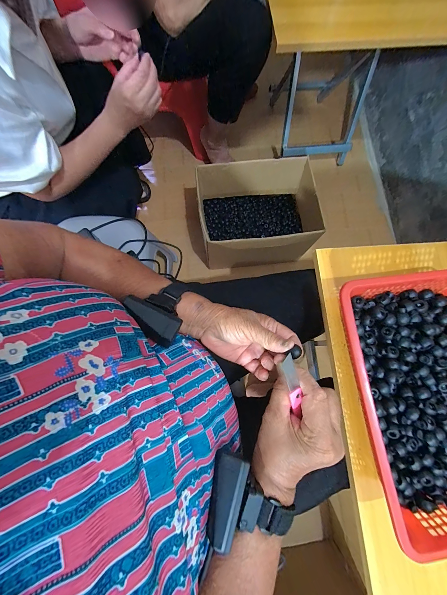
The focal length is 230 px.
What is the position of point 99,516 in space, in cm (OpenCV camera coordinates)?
(-6.9, 12.1, 12.6)

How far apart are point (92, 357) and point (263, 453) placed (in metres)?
0.198

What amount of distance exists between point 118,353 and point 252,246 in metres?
0.578

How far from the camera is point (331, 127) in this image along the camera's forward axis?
108.1 centimetres

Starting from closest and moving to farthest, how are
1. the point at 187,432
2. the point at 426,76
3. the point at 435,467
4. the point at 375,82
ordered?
the point at 187,432 < the point at 435,467 < the point at 426,76 < the point at 375,82

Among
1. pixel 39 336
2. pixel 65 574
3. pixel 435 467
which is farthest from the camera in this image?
pixel 435 467

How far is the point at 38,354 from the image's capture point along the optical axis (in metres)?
0.142

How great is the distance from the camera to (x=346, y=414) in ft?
1.074

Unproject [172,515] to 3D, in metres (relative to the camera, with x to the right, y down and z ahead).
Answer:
(-0.036, 0.154, 0.161)

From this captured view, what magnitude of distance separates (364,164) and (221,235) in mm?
799

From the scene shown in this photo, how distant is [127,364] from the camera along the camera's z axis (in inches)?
7.31

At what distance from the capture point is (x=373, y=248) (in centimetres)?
38.1

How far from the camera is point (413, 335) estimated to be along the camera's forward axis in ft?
0.994

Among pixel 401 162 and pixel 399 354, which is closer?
pixel 399 354

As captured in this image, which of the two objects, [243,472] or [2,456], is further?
[243,472]

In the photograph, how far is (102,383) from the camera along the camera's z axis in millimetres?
155

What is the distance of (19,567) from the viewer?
0.346 ft

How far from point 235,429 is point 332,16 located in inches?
36.21

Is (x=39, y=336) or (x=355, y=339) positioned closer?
(x=39, y=336)

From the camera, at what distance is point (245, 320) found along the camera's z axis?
11.19 inches

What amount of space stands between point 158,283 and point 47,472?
20.7cm

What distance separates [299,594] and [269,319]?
2.600 feet

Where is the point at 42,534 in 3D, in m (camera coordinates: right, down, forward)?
(-0.090, 0.118, 0.113)
